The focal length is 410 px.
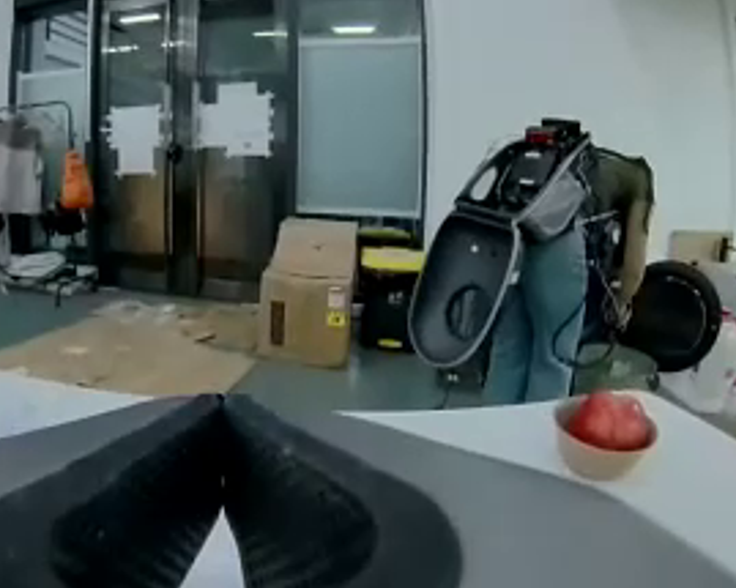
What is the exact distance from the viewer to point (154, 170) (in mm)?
2806

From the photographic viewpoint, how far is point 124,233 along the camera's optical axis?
9.608ft

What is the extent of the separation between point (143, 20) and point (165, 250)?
1935mm

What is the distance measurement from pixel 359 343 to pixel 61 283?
228.4 centimetres

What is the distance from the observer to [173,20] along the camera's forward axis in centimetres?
247.1

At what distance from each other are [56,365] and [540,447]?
224.7 centimetres

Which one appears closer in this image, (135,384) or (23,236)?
(135,384)

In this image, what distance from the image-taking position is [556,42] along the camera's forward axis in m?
2.458

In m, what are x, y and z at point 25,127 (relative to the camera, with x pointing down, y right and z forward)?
(-1.230, -2.634, 2.294)

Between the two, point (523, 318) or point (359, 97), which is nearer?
point (523, 318)

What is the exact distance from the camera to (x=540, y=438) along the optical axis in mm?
517

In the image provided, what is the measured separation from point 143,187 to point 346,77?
180.5cm

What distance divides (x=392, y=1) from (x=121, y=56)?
2.219 metres

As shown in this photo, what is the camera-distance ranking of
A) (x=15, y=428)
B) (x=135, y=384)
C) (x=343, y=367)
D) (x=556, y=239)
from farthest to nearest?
(x=343, y=367) > (x=135, y=384) > (x=556, y=239) > (x=15, y=428)

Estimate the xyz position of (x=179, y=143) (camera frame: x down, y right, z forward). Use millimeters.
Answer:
(-1129, -1405, 2763)

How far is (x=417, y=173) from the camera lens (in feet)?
9.734

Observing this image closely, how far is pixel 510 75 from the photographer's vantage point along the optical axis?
2514mm

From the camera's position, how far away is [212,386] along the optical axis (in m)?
1.978

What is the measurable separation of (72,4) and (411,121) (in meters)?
3.100

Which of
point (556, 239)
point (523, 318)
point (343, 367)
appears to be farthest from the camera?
point (343, 367)

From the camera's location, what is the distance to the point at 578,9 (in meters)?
2.396

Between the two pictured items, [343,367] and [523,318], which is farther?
[343,367]

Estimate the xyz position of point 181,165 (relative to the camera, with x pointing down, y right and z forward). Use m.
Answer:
(-0.959, -1.388, 2.808)
